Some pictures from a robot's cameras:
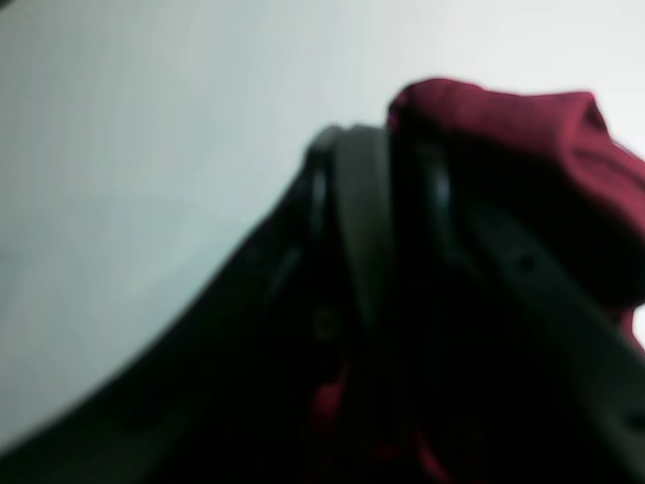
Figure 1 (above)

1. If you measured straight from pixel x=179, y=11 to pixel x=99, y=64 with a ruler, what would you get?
4.4cm.
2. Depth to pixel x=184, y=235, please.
24.4cm.
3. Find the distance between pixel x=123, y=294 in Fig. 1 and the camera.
23.6cm.
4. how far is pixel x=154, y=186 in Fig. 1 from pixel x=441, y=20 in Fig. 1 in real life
15.0cm.
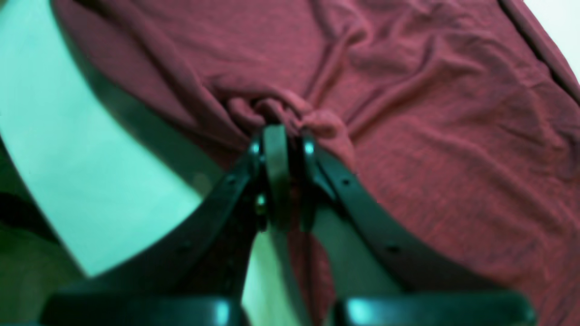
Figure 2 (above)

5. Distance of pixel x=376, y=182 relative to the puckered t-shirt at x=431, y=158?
4.6cm.
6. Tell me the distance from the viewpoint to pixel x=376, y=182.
17.5cm.
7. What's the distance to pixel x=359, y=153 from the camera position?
18.2cm.
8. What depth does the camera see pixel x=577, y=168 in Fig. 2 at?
17.5cm.
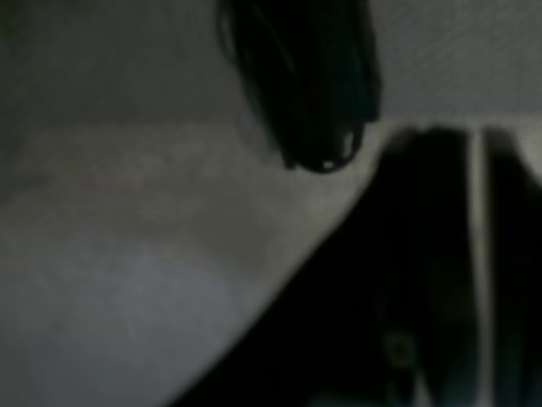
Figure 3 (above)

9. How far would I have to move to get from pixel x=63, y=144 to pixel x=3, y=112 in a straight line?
5.4cm.
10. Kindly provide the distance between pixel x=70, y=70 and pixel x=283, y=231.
25.1cm.
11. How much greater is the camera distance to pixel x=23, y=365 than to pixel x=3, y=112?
27.2cm.
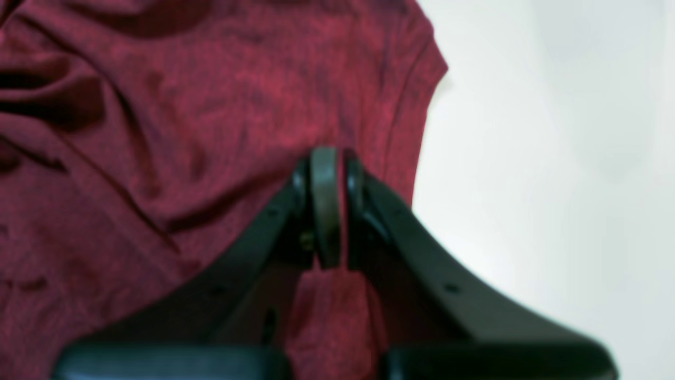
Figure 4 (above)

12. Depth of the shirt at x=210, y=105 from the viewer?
12.8cm.
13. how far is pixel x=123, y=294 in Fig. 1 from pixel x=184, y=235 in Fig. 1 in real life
3.0cm.
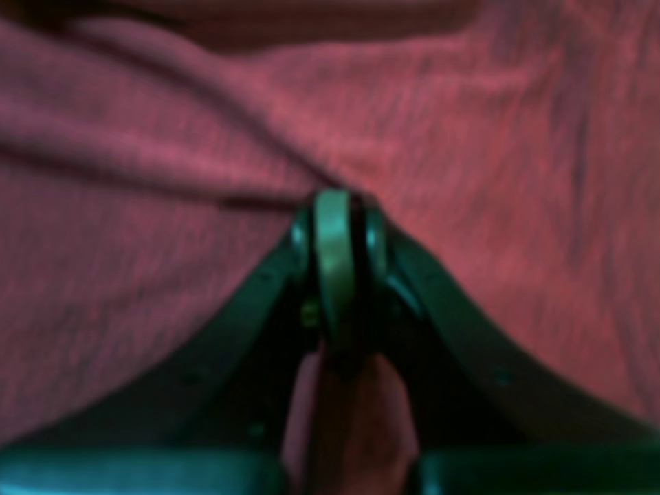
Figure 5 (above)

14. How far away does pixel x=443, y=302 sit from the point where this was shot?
7.3cm.
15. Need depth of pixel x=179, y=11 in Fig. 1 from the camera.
28.7cm.
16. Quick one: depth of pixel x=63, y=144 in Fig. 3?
72.6cm.
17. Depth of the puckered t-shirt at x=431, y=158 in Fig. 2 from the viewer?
18.2cm.
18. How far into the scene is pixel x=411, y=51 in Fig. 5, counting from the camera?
12.6cm.
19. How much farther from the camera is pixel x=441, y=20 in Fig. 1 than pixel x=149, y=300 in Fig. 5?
16.6cm.
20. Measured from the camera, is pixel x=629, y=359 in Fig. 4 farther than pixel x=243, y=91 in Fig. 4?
Yep.
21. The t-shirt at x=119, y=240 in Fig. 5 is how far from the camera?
11.2cm.
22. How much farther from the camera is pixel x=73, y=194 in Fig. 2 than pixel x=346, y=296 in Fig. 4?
5.3cm.
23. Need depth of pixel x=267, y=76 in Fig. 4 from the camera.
13.3cm.
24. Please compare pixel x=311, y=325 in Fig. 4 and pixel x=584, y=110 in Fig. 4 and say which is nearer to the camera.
Pixel x=311, y=325 in Fig. 4.
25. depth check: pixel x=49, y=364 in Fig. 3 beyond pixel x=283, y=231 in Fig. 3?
Yep.
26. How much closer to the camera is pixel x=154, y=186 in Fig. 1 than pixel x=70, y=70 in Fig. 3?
41.5cm.
